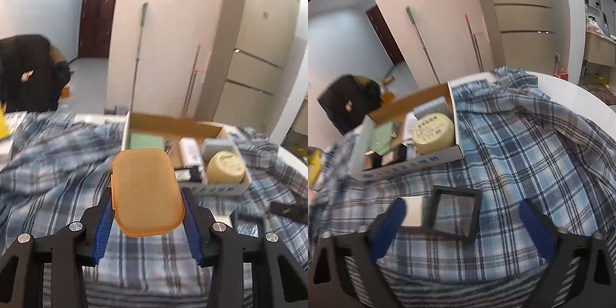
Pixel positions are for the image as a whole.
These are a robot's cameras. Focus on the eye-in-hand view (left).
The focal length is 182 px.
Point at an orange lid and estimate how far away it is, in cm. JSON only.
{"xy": [145, 193], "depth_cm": 10.5}
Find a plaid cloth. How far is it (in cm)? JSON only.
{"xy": [29, 182], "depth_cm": 23.9}
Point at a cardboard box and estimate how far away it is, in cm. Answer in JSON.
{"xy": [218, 189], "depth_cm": 29.3}
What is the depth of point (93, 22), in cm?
333.0
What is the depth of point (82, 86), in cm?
245.9
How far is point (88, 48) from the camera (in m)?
3.706
